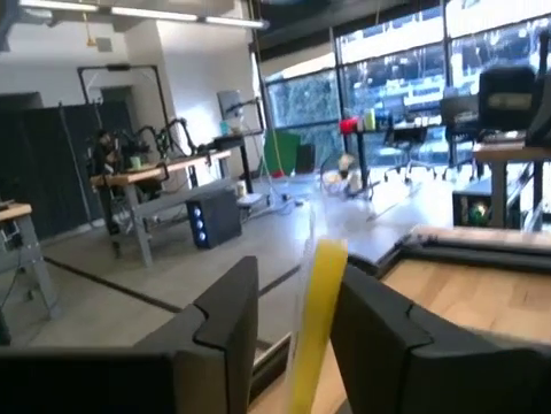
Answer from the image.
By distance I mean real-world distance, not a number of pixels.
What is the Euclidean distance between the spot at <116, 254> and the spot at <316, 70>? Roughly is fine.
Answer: 11 ft
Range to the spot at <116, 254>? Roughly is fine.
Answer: 13 ft
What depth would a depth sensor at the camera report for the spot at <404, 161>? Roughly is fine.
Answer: 14 ft
